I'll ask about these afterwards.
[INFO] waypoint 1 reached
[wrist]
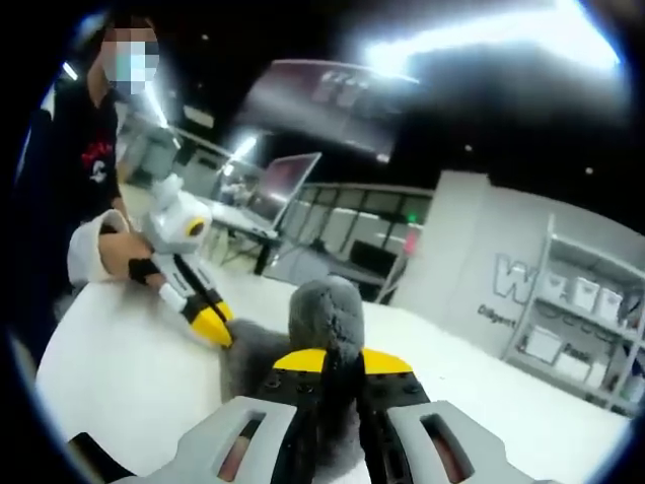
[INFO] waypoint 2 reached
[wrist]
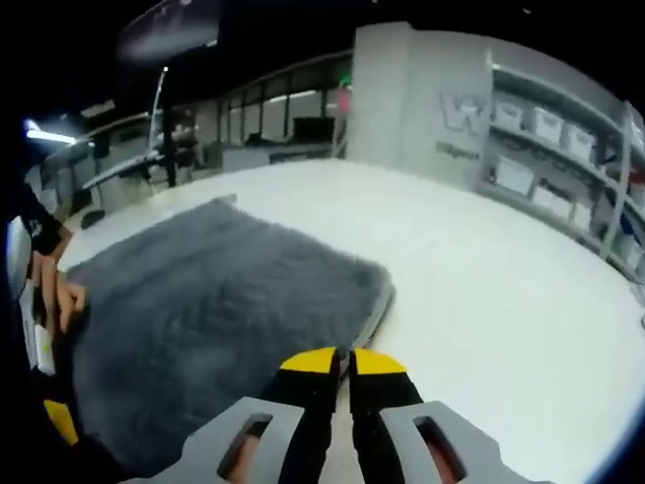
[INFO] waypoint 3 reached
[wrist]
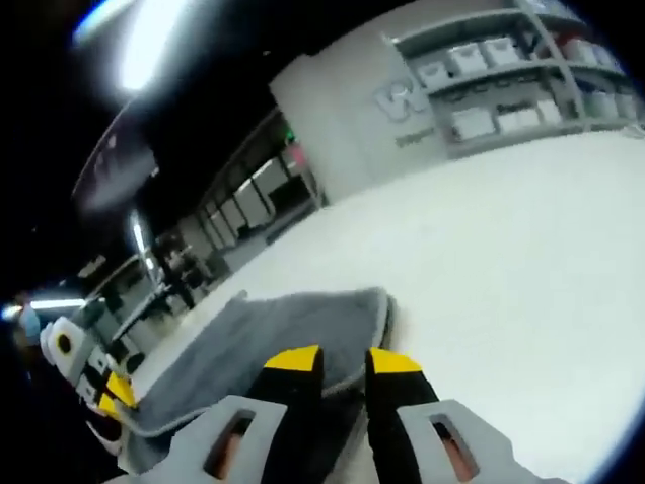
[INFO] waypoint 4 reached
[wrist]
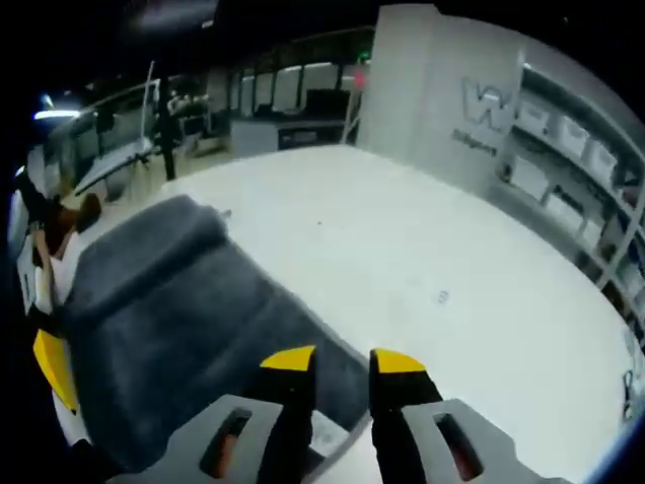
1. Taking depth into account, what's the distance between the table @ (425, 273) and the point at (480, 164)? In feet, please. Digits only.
7.4
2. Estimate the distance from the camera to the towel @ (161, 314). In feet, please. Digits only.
0.6
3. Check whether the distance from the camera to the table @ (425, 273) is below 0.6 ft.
no
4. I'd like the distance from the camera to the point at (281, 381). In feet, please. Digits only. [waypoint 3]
0.2
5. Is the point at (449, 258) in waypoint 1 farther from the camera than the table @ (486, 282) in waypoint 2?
yes
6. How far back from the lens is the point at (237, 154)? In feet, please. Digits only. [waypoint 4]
7.9
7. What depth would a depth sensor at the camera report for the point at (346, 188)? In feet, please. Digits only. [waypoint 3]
8.6
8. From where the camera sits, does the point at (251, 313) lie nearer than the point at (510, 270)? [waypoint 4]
yes
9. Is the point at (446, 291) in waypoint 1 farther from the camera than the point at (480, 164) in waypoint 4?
yes
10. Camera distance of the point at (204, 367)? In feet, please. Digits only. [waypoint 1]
0.6
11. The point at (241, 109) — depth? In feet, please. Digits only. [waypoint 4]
14.0
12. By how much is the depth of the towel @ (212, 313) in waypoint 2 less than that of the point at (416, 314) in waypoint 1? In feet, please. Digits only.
7.3
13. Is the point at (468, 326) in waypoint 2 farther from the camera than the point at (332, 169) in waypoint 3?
no
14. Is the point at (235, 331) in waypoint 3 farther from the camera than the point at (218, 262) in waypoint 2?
yes
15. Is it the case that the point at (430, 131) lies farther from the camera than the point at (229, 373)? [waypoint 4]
yes
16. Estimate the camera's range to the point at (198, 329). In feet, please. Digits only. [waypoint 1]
0.6
